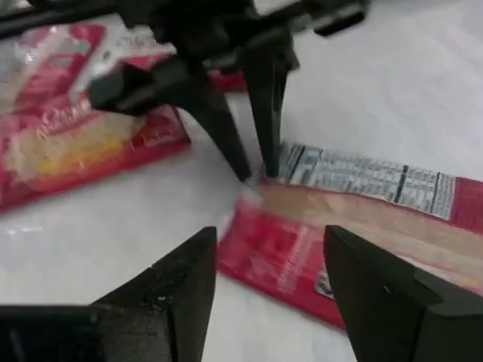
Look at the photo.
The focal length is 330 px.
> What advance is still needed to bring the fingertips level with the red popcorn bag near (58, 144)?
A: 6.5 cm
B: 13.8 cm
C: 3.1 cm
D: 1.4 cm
B
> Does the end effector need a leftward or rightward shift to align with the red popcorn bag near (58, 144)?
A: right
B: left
B
